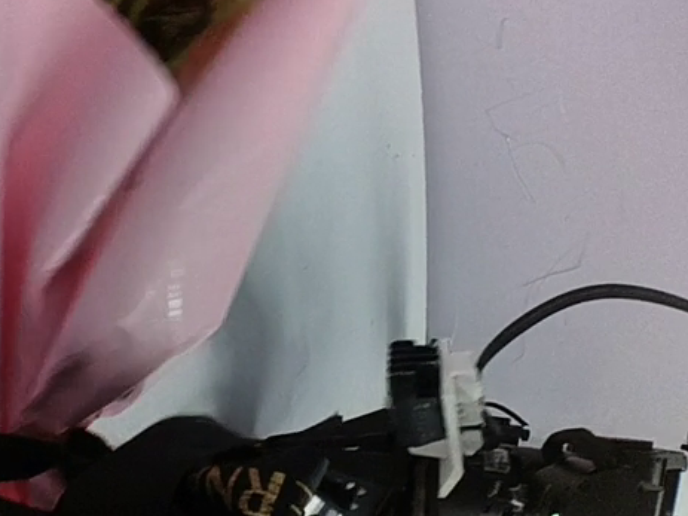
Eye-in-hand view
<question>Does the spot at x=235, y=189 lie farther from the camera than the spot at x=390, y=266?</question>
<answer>no</answer>
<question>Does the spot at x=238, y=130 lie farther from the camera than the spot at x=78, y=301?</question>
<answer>yes</answer>
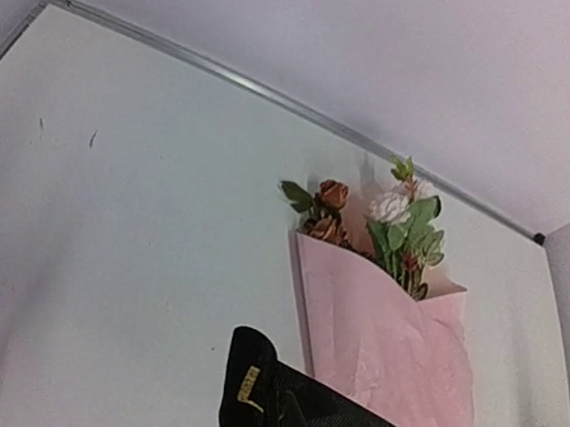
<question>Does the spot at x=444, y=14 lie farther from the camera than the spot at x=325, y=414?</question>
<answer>yes</answer>
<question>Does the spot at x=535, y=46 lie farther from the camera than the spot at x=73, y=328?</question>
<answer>yes</answer>
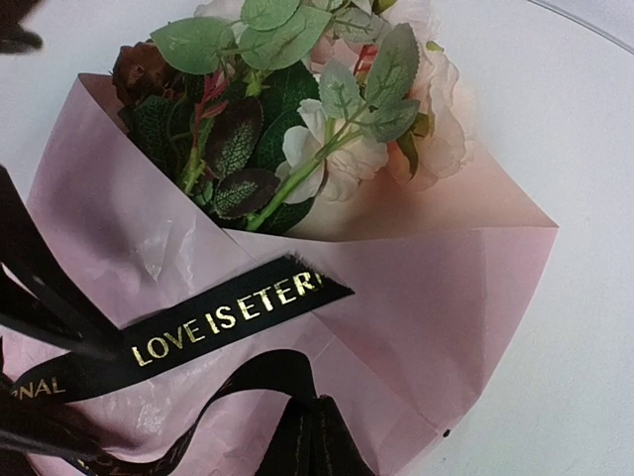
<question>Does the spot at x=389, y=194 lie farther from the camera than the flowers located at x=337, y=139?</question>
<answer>yes</answer>
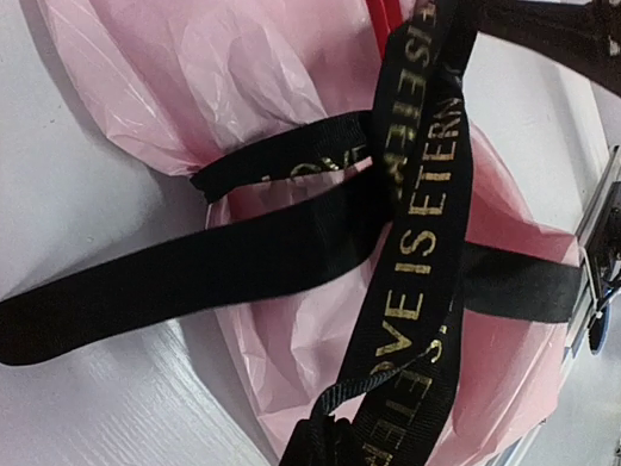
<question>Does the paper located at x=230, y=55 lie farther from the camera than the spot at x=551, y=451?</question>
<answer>no</answer>
